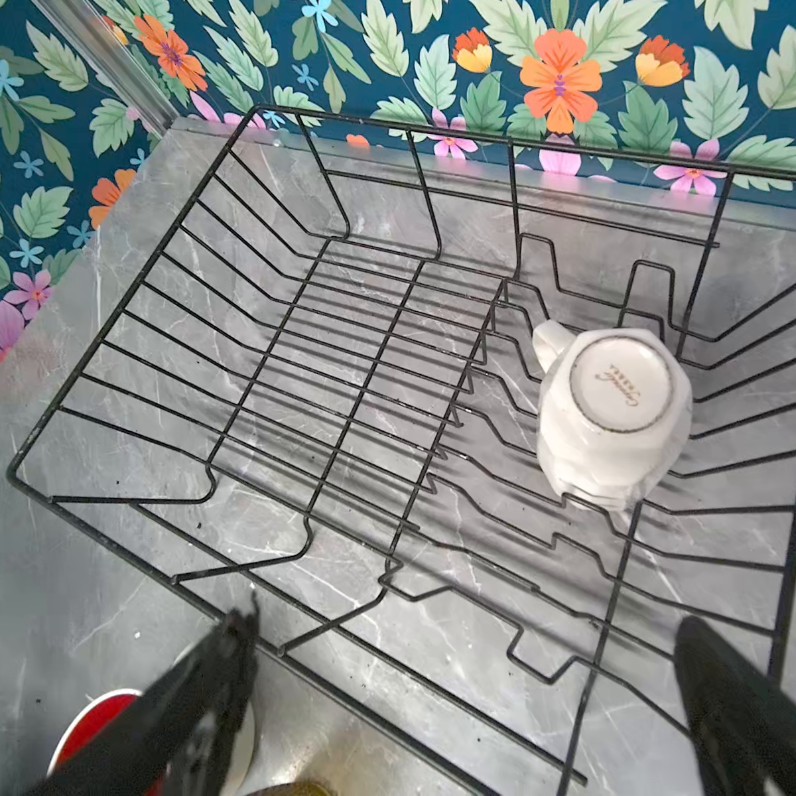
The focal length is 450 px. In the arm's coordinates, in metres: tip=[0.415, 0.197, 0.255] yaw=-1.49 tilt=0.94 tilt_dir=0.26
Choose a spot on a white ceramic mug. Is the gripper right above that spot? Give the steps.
White ceramic mug: at (616, 396)
Spot straight below the gripper: (535, 622)
Gap right in the image ≈ 0.054 m
Gap up in the image ≈ 0.089 m
Image right, in the arm's axes = (cos(yaw), sin(yaw)) = (cos(-1.49), sin(-1.49)) = (0.081, -0.997)
Image up, in the arm's axes = (-sin(yaw), cos(yaw)) = (0.997, 0.081)
Move = gap right × image right + gap up × image up = 0.054 × (0.081, -0.997) + 0.089 × (0.997, 0.081) = (0.093, -0.047) m
Goal = tip + move = (0.415, 0.197) + (0.093, -0.047) = (0.508, 0.150) m
Length of the move = √(0.093² + (-0.047)²) = 0.104 m
Lined up (within 0.02 m)? 0.104 ≥ 0.02, so no
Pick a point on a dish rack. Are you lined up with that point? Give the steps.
Dish rack: at (302, 385)
Spot straight below the gripper: (535, 622)
Gap right in the image ≈ -0.200 m
Gap up in the image ≈ 0.185 m
Image right, in the arm's axes = (cos(yaw), sin(yaw)) = (cos(-1.49), sin(-1.49)) = (0.081, -0.997)
Image up, in the arm's axes = (-sin(yaw), cos(yaw)) = (0.997, 0.081)
Move = gap right × image right + gap up × image up = -0.200 × (0.081, -0.997) + 0.185 × (0.997, 0.081) = (0.168, 0.214) m
Goal = tip + move = (0.415, 0.197) + (0.168, 0.214) = (0.583, 0.411) m
Length of the move = √(0.168² + 0.214²) = 0.272 m
Lined up (within 0.02 m)? 0.272 ≥ 0.02, so no
